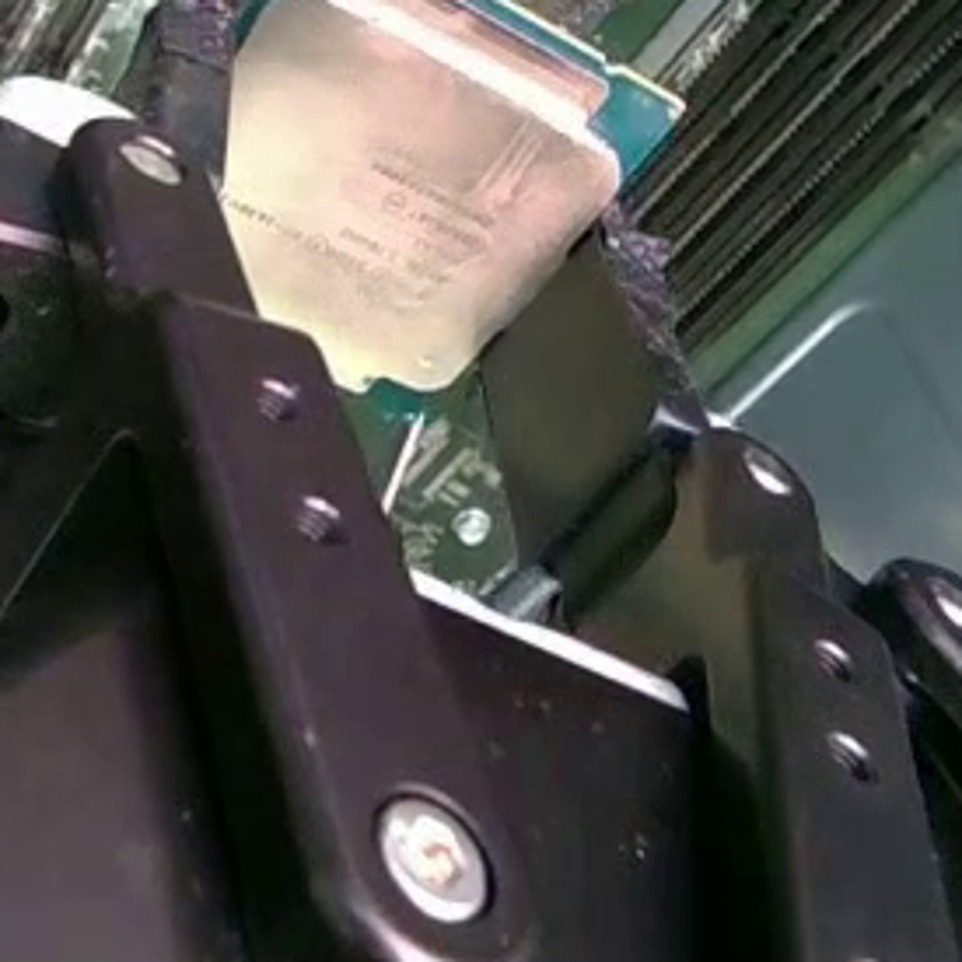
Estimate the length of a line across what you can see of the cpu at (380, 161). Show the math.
Real span: about 4.1 cm
Edge pixels: (231, 71), (554, 267)
Span in the image = sqrt((554 - 231)^2 + (267 - 71)^2) = 378 px
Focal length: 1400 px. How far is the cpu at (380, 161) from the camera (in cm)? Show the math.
Depth = focal length * real span / span in the image = 1400 * 4.1 / 378 = 15.2 cm
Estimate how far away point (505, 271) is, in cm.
15.2
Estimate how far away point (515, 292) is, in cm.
15.4
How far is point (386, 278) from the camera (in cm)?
15.3
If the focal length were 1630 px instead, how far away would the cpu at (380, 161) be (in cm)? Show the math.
Depth = focal length * real span / span in the image = 1630 * 4.1 / 378 = 17.7 cm
